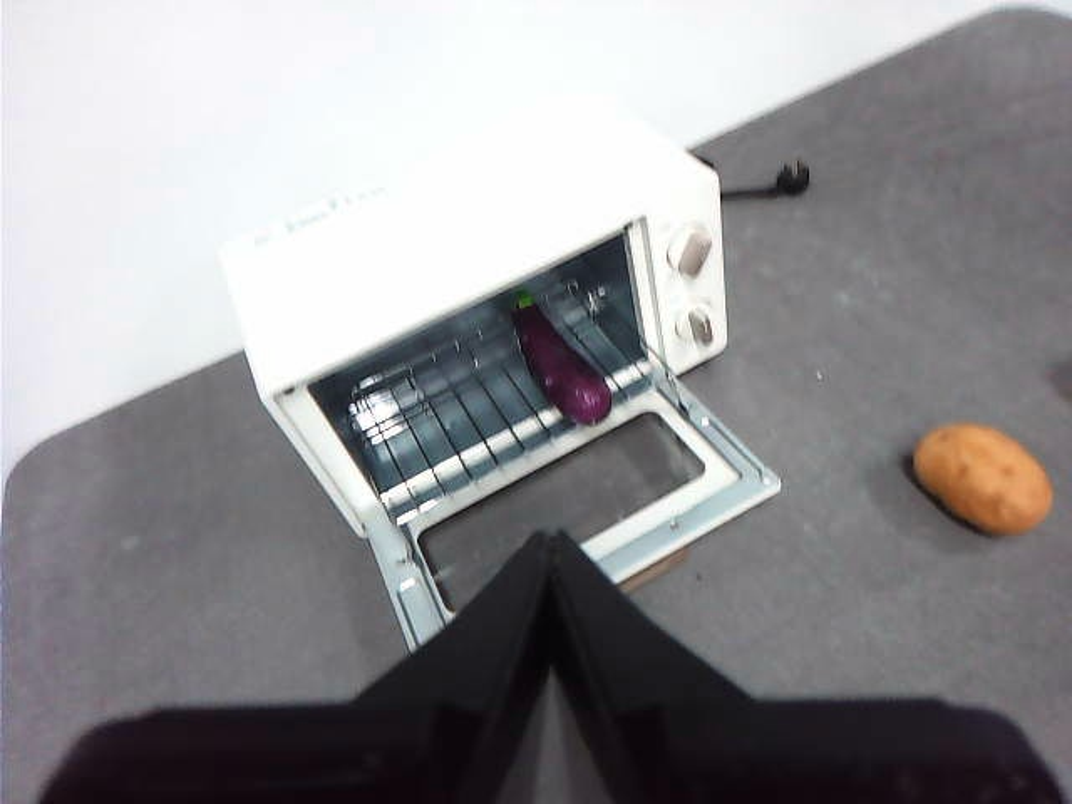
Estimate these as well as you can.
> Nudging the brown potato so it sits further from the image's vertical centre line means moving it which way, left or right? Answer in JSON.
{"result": "right"}
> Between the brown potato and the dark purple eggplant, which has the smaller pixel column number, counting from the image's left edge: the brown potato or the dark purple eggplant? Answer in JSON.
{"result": "the dark purple eggplant"}
